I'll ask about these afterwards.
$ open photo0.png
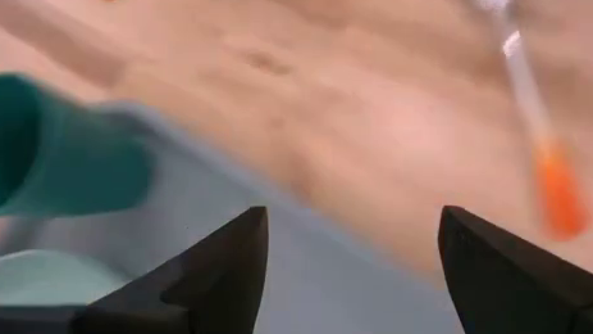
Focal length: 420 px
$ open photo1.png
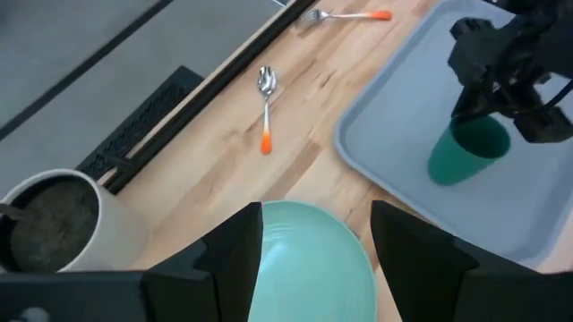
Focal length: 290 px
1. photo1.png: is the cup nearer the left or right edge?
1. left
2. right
2
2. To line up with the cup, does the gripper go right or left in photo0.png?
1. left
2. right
1
